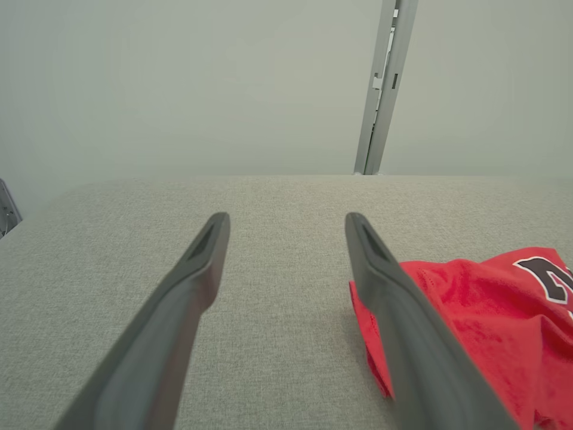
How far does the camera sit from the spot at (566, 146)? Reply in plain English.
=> From the lens, the spot at (566, 146) is about 82.3 cm away.
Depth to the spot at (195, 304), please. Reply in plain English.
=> The distance from the camera to the spot at (195, 304) is 7.6 cm.
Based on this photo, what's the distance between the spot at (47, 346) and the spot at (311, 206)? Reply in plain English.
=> The distance of the spot at (47, 346) from the spot at (311, 206) is about 30.8 cm.
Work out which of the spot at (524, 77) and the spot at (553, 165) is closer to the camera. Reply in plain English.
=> When the spot at (524, 77) and the spot at (553, 165) are compared by distance to the camera, the closer is the spot at (524, 77).
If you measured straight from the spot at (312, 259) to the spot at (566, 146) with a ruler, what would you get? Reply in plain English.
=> A string stretched from the spot at (312, 259) to the spot at (566, 146) would measure 96.0 cm.
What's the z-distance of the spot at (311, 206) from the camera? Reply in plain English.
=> The spot at (311, 206) appears at a camera distance of 39.6 cm.
